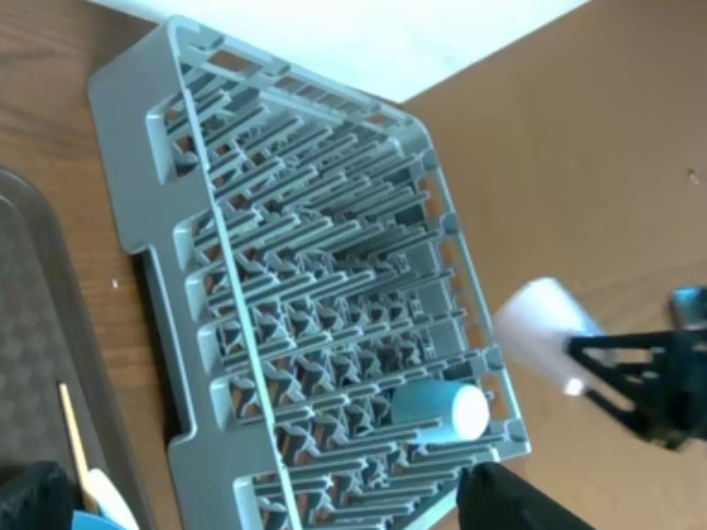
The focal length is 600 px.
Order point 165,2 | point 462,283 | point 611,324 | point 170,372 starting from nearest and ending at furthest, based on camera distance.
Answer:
1. point 170,372
2. point 165,2
3. point 462,283
4. point 611,324

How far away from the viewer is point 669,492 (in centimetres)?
94.9

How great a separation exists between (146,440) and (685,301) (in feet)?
1.483

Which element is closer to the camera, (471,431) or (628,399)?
(628,399)

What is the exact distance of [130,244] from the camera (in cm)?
45.9

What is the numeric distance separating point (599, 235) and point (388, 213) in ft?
1.136

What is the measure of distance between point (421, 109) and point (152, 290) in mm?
734

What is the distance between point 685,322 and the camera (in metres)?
0.532

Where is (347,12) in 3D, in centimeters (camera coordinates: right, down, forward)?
(-0.9, -29.9, 72.2)

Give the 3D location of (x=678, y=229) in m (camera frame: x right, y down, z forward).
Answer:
(0.456, -0.049, 0.920)

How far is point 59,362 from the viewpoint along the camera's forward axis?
381mm

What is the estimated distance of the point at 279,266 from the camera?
60.8cm

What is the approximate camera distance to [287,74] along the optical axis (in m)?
0.593

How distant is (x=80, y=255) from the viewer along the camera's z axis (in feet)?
1.405

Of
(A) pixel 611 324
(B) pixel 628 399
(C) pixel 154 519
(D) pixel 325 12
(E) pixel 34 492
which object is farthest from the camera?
(A) pixel 611 324

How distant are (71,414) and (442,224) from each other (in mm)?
582

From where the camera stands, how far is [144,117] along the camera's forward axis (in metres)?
0.454

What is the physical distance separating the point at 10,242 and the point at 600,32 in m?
0.883

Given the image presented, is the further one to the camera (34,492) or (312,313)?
(312,313)

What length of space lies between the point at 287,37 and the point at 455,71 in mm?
407

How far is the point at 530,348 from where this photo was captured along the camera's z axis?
545 millimetres

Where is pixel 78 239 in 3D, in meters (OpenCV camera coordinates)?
(-0.208, -0.020, 0.431)
